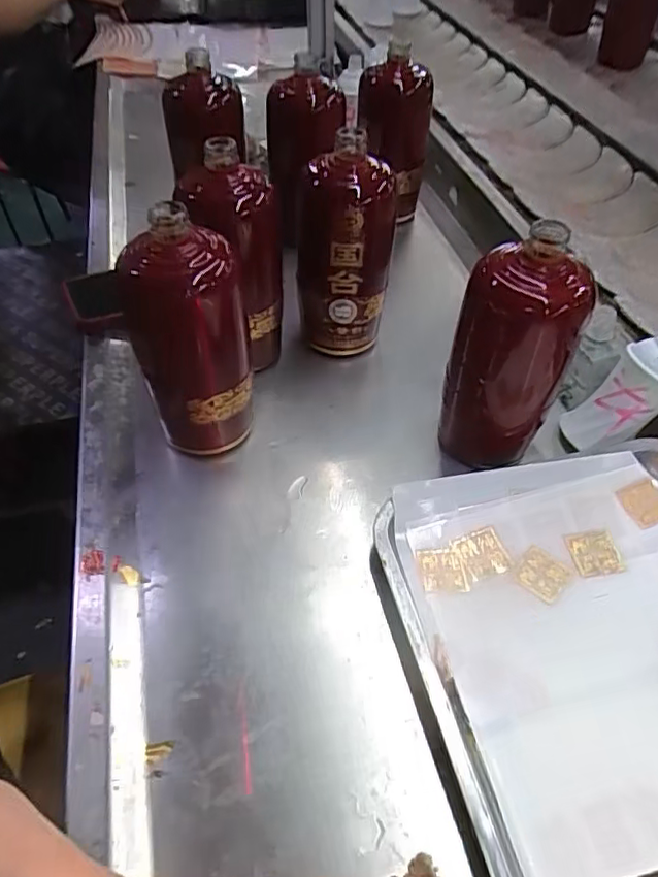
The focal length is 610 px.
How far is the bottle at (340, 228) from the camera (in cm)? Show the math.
Opposite edges: (346, 127), (346, 357)
Physical size ≈ 20.4 cm
Apparent size = 357 − 127 = 230 px
Distance = focal length × physical size ÷ apparent size = 610 × 20.4 ÷ 230 = 54.1 cm
